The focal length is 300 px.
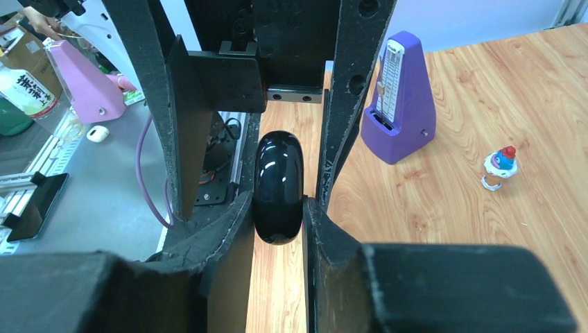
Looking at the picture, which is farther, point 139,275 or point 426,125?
point 426,125

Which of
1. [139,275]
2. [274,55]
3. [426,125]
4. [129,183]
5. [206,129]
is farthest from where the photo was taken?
[129,183]

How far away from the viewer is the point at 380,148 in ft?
1.69

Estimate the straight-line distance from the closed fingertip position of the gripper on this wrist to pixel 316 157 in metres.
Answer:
0.42

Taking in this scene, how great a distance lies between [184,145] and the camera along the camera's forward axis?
15.8 cm

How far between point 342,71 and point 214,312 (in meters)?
0.10

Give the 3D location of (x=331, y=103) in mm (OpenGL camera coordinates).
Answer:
(18, 28, -137)

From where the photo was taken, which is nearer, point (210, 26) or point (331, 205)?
point (210, 26)

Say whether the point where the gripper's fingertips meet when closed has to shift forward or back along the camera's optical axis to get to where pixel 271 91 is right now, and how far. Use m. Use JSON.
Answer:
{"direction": "forward", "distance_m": 0.043}

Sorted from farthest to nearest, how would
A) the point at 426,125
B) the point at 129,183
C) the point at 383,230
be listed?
the point at 129,183
the point at 426,125
the point at 383,230

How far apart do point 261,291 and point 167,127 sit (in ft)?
1.17

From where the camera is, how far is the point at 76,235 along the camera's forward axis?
1.930ft

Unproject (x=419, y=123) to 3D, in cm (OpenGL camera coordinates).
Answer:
(20.8, 6.7, -48.3)

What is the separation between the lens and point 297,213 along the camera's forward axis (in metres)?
0.13

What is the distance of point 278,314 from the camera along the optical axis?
0.41 meters

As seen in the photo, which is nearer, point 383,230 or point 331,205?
point 383,230

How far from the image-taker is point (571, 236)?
1.270 feet

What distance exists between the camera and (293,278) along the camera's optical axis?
1.441ft

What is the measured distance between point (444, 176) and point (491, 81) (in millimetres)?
251

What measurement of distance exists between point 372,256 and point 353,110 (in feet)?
0.36

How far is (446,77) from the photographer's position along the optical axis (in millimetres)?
611

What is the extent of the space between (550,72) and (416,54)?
357mm

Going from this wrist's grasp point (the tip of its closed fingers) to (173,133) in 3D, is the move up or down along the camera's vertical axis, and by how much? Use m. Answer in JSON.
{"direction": "up", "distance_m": 0.034}

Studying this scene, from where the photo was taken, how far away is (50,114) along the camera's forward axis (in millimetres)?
732

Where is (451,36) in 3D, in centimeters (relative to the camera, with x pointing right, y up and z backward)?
(37.5, 30.1, -69.2)

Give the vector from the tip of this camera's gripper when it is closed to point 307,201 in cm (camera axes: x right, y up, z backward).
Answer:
(1.3, 0.2, 2.3)

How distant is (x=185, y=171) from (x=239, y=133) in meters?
0.50
